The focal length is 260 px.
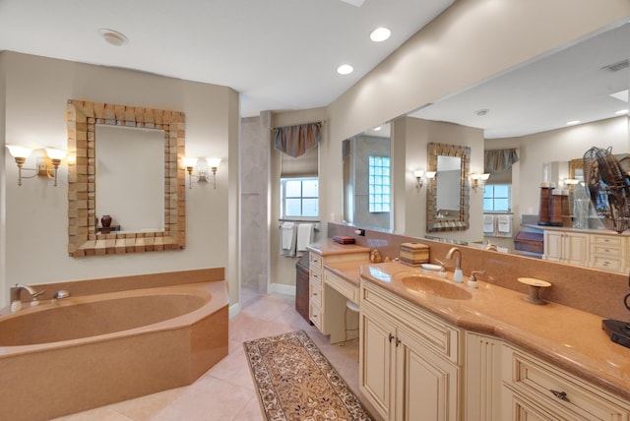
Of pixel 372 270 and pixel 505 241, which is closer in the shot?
pixel 505 241

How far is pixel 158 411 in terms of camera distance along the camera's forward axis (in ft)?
5.65

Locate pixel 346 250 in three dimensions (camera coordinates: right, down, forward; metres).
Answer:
(0.31, 0.39, 2.53)

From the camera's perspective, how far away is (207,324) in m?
2.15

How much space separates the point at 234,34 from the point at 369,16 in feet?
3.45

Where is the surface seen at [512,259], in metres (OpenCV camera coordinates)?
(1.05, 0.26, 1.37)

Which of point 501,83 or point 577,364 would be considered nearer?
point 577,364

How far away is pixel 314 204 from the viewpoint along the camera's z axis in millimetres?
3846

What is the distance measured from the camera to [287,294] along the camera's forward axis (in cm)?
385

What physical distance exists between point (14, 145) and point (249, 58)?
2206 millimetres

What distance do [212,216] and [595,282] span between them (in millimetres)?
3035

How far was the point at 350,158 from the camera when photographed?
9.98ft

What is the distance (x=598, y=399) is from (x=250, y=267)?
3.80m

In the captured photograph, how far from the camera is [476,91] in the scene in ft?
5.17

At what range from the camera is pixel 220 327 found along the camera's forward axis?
2.27 meters

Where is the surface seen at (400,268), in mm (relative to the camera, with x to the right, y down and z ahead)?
(597, 403, 1807)

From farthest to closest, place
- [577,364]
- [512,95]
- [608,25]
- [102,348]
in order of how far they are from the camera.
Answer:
[102,348] → [512,95] → [608,25] → [577,364]

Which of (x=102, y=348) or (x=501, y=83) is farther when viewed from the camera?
(x=102, y=348)

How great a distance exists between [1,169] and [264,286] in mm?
2973

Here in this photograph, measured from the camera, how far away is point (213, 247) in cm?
299

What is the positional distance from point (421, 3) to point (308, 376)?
2.81m

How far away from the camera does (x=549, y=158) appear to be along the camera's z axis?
1.27 m

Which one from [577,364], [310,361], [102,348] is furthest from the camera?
[310,361]
